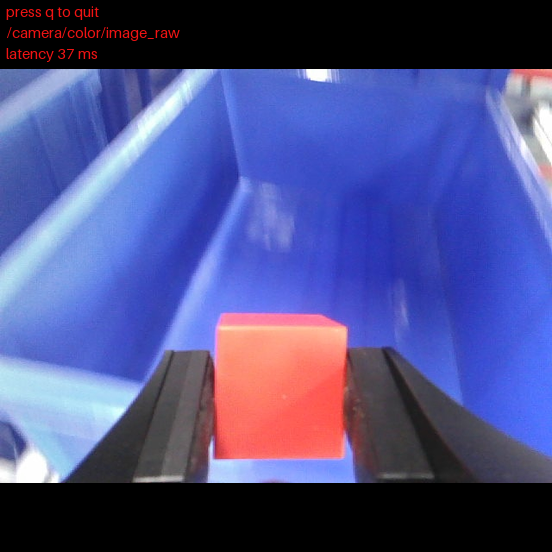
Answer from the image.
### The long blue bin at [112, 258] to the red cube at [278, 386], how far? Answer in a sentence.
The segment joining the long blue bin at [112, 258] and the red cube at [278, 386] has a length of 27.2 centimeters.

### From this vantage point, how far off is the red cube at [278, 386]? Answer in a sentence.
In this image, the depth of the red cube at [278, 386] is roughly 10.2 centimeters.

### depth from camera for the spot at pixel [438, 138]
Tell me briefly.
The depth of the spot at pixel [438, 138] is 54.2 centimeters.

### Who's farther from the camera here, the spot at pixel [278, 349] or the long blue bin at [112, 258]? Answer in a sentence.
Between the spot at pixel [278, 349] and the long blue bin at [112, 258], the greater distance from the camera belongs to the long blue bin at [112, 258].

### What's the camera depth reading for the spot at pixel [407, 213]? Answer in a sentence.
From where the picture was taken, the spot at pixel [407, 213] is about 59.6 centimeters away.

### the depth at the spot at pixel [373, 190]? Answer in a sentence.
Looking through the camera, the spot at pixel [373, 190] is about 60.2 centimeters away.

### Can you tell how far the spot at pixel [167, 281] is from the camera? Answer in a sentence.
The spot at pixel [167, 281] lies at roughly 45.7 centimeters from the camera.

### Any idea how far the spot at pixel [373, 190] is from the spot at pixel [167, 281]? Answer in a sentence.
The straight-line distance between the spot at pixel [373, 190] and the spot at pixel [167, 281] is 31.6 centimeters.

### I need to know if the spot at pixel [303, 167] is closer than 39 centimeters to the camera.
No.

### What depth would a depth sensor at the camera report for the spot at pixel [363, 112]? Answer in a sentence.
Looking through the camera, the spot at pixel [363, 112] is about 54.2 centimeters away.

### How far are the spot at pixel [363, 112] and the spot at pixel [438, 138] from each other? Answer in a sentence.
The straight-line distance between the spot at pixel [363, 112] and the spot at pixel [438, 138] is 10.0 centimeters.

